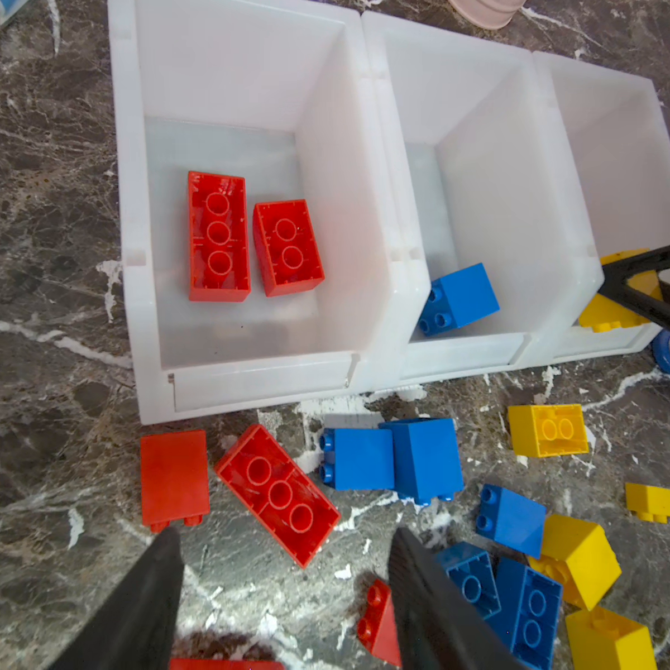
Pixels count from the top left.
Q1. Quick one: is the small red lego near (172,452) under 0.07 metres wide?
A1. yes

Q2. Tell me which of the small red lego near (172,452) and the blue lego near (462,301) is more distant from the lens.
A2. The blue lego, it's more distant.

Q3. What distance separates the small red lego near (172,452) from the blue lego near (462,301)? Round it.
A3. roughly 19 centimetres

